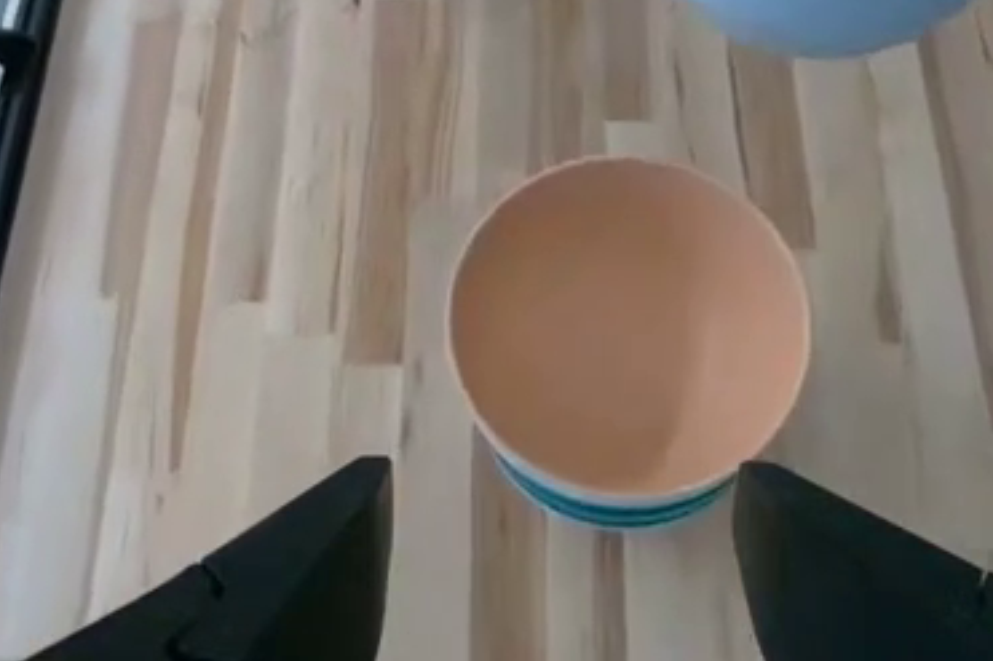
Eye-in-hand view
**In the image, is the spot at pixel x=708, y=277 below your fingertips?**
no

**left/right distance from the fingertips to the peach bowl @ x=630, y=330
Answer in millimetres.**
47 mm to the right

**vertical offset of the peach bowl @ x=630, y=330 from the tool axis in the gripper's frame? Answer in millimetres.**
69 mm down

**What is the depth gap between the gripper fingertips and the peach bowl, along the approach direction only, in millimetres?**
roughly 276 mm

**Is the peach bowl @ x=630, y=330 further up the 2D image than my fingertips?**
yes

